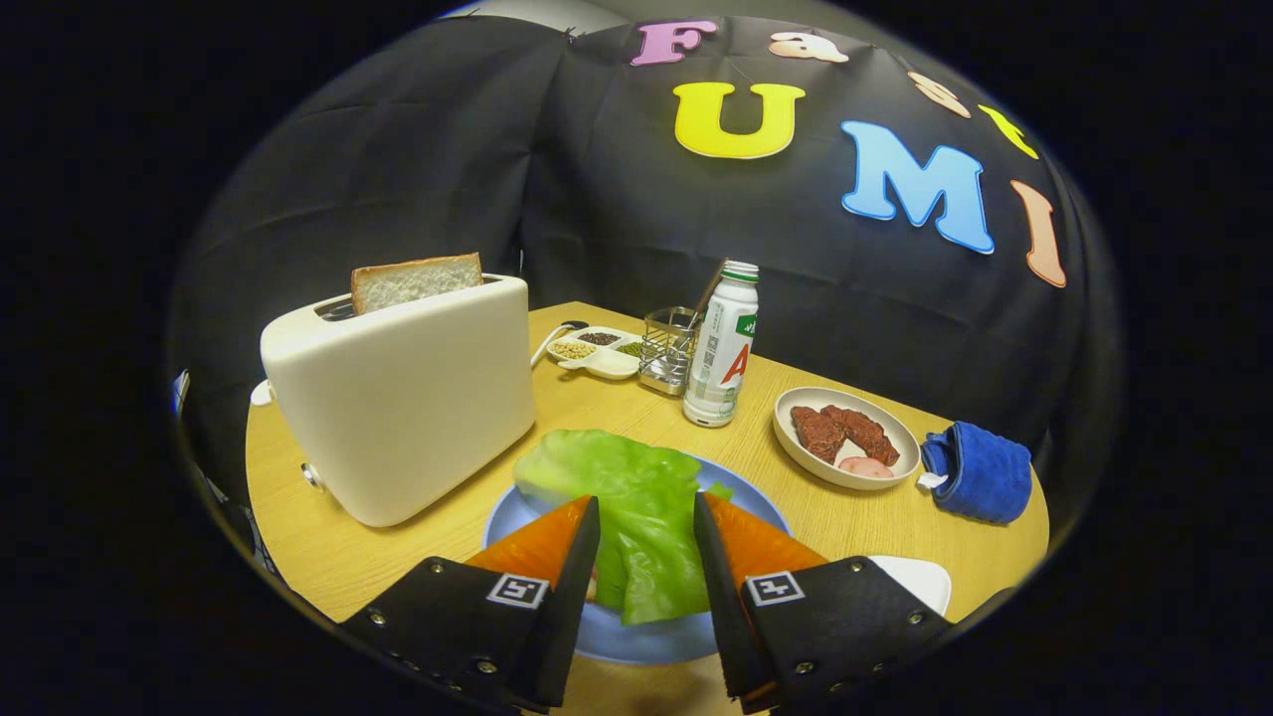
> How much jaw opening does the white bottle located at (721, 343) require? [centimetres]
Roughly 5.9cm.
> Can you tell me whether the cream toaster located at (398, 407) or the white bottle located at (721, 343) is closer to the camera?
Looks like the cream toaster.
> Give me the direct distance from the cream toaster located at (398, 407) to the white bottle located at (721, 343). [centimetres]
The distance is about 28.8cm.
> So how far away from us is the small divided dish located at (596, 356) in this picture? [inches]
It's about 18.5in away.
